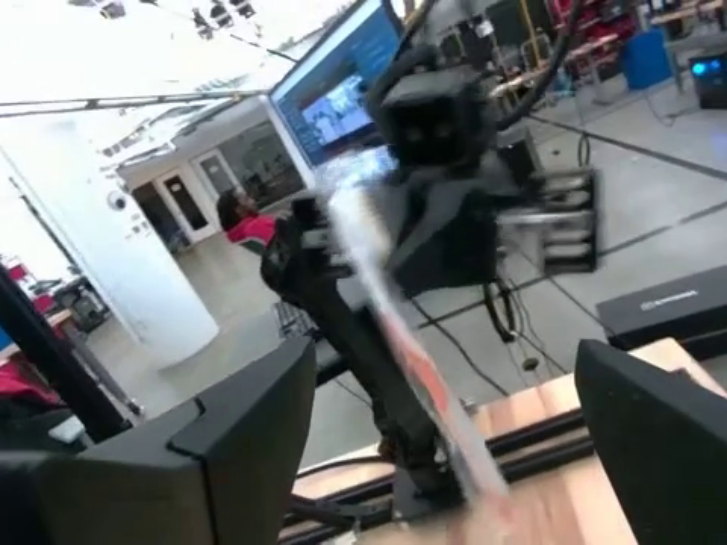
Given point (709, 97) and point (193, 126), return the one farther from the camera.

point (193, 126)

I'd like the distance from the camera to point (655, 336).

about 177 centimetres

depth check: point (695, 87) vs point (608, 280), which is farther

point (695, 87)

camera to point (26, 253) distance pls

about 506 centimetres

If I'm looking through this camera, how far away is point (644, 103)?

about 532 centimetres

